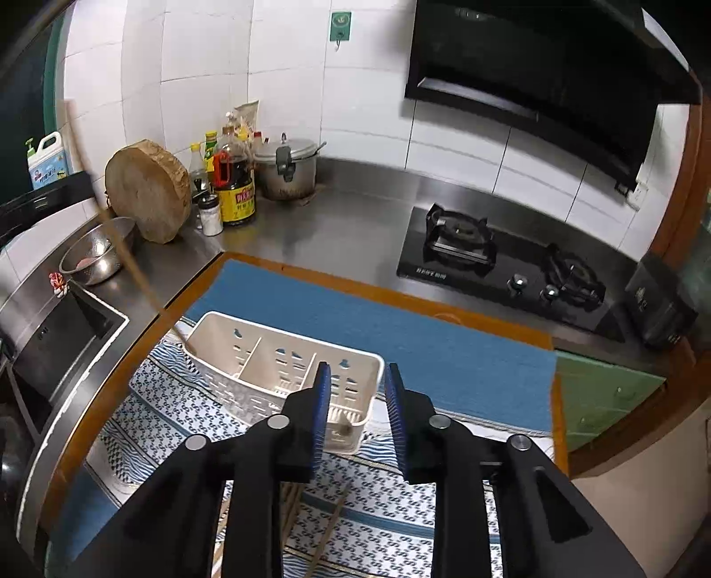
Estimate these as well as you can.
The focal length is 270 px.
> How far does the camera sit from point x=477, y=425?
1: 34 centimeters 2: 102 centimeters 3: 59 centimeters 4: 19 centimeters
1
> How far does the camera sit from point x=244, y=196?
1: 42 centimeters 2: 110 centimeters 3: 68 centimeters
3
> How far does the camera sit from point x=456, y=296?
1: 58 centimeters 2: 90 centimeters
1
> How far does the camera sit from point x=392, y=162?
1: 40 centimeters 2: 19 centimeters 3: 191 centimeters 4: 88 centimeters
4
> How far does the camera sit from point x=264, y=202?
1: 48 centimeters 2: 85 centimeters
2
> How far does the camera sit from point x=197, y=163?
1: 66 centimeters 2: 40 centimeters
1
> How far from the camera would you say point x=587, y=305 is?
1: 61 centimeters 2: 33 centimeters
1
